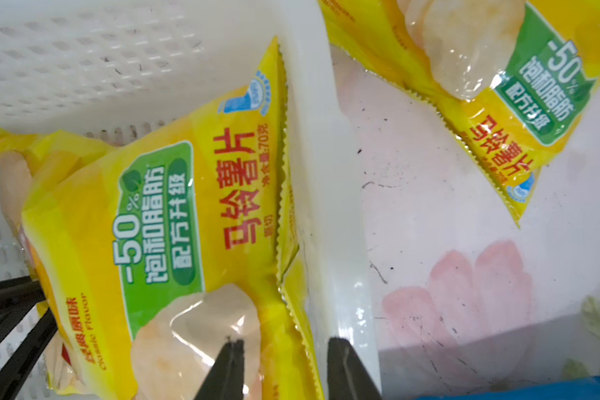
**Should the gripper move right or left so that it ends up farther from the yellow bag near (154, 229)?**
right

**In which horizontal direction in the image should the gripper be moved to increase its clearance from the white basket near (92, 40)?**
right

